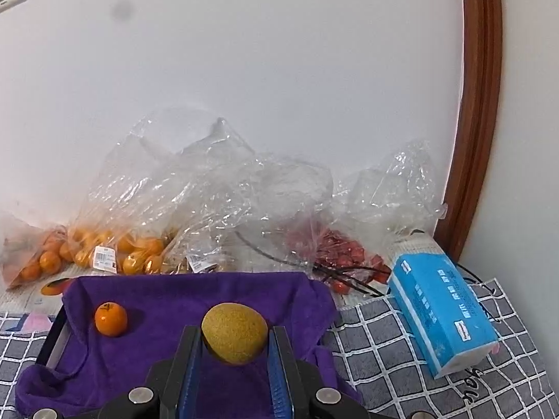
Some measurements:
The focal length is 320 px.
Input: Scanning the photo from the right edge inward, does the small round orange @ (109,317) show up earlier than the yellow-green fruit @ (235,333)?
(A) yes
(B) no
Output: B
Input: After the wrist spins the camera 180 degrees about its viewing axis, where does the small round orange @ (109,317) appear, left or right?
(A) right
(B) left
Output: A
Input: Dragging both straight at the camera, does the yellow-green fruit @ (235,333) reach it before the small round orange @ (109,317)?
(A) no
(B) yes
Output: B
Input: If a depth image from this camera shows near things brighter, would the yellow-green fruit @ (235,333) appear darker than the small round orange @ (109,317)?
(A) yes
(B) no
Output: B
